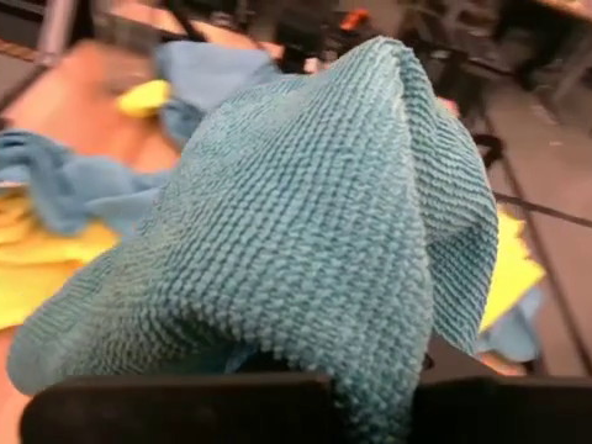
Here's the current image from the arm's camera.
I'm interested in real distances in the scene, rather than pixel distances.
**The spot at 286,201 to the spot at 542,190, how far?**
279.7 centimeters

**camera to the spot at 542,190 distance pls**
241.4 centimeters

**Estimate the distance that separates the spot at 514,295 and the spot at 215,82.**
48.9 centimeters

**If I'm looking through this camera, how far away is the spot at 455,213?**
9.4 centimeters

**Find the real distance, not the image one, between the spot at 286,292 and the spot at 455,213.**
5.2 centimeters

**Let me know the depth of the spot at 215,82.**
58.5 centimeters

**Camera distance of the spot at 378,349?**
6.1 centimeters

